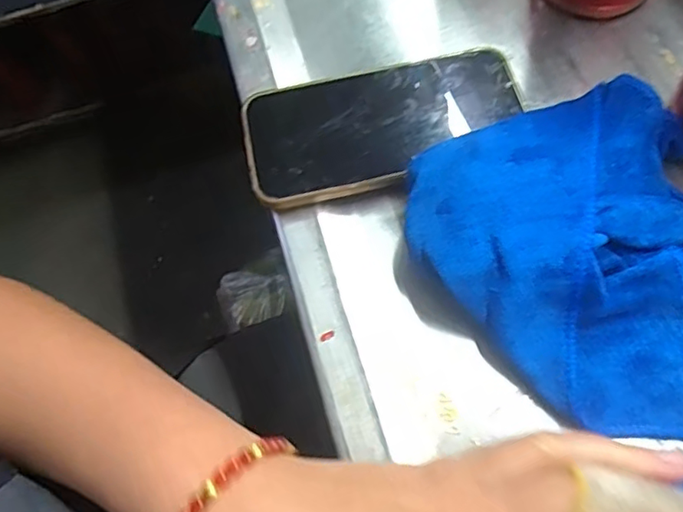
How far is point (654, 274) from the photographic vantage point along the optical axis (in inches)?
10.34

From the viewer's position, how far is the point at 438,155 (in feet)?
0.930

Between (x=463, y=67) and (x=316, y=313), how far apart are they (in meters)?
0.168

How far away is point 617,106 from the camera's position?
0.284 meters

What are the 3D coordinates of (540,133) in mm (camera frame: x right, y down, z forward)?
(103, -64, 288)

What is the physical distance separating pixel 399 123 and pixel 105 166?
3.277ft

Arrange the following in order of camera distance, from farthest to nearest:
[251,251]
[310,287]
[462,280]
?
1. [251,251]
2. [310,287]
3. [462,280]

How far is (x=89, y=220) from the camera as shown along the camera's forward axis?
1.159 meters

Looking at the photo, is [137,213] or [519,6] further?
[137,213]

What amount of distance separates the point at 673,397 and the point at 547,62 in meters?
0.206

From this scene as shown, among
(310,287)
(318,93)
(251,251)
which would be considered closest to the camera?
(310,287)

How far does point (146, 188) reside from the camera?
1156mm

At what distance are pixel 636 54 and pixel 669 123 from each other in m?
0.075

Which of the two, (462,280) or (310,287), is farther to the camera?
(310,287)

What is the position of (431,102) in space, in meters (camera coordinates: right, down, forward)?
(0.052, -0.089, 0.325)

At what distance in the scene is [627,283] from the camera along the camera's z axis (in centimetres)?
26.5

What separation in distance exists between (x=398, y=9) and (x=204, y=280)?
2.590 ft

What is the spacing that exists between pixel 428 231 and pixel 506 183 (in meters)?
0.044

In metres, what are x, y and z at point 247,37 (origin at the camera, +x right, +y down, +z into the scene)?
(-0.060, -0.141, 0.374)

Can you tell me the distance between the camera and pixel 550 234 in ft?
0.829

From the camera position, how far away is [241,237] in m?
1.064

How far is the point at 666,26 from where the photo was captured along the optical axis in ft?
1.106

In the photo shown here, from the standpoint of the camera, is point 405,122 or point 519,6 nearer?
point 405,122
